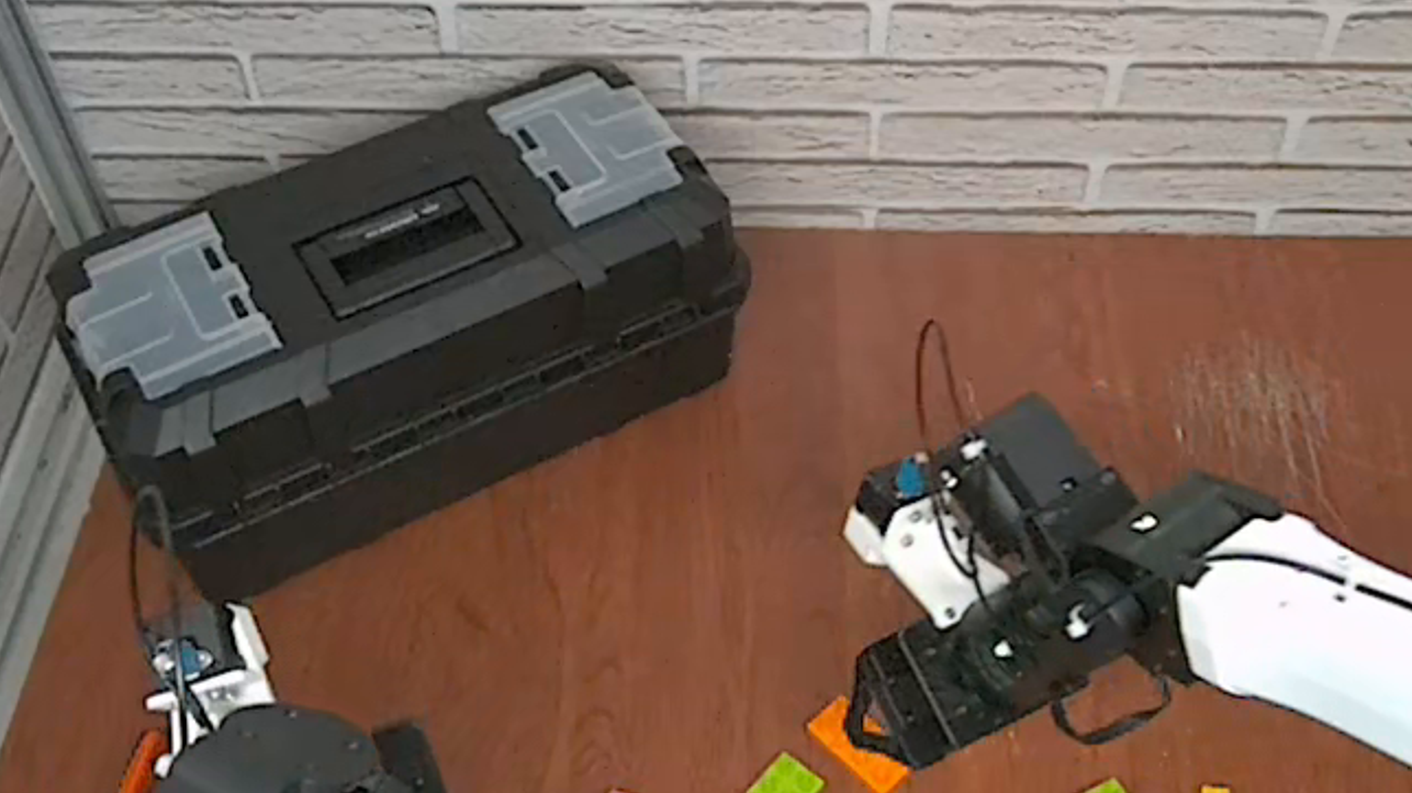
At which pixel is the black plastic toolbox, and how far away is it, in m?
(293, 403), 0.926 m
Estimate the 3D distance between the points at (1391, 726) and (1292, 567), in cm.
6.9
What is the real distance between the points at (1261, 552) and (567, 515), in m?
0.561
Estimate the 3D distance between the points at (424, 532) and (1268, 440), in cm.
59.1
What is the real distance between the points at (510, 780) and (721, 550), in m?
0.207
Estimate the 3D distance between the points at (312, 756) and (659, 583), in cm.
49.8
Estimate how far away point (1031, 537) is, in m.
0.704
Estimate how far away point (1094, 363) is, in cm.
116.9
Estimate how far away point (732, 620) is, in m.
1.027
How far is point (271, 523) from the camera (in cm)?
95.1
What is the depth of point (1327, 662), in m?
0.580
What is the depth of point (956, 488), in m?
0.744
